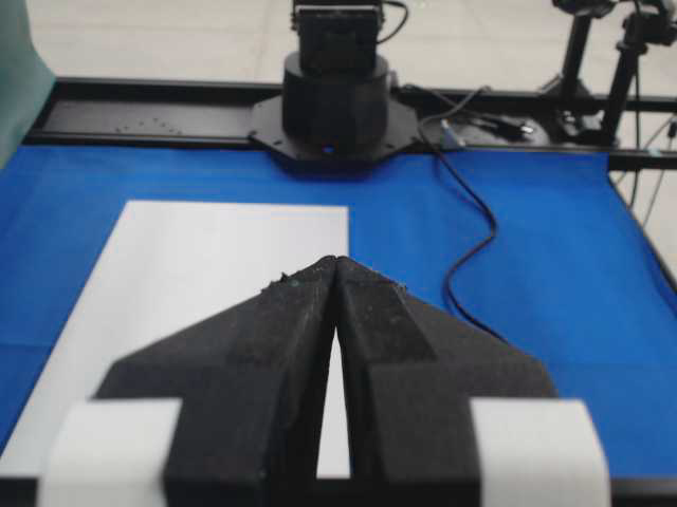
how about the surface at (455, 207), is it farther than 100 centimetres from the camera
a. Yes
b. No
b. No

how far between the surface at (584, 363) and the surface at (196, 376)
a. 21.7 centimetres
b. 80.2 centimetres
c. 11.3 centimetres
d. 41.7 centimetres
d. 41.7 centimetres

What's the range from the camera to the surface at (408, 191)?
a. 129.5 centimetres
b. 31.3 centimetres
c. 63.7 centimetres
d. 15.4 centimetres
c. 63.7 centimetres

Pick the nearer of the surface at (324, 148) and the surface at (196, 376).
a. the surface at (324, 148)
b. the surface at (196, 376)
b. the surface at (196, 376)

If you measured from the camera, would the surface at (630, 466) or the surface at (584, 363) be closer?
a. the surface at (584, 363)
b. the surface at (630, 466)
b. the surface at (630, 466)

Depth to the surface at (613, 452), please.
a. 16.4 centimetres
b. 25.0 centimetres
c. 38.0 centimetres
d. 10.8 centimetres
c. 38.0 centimetres

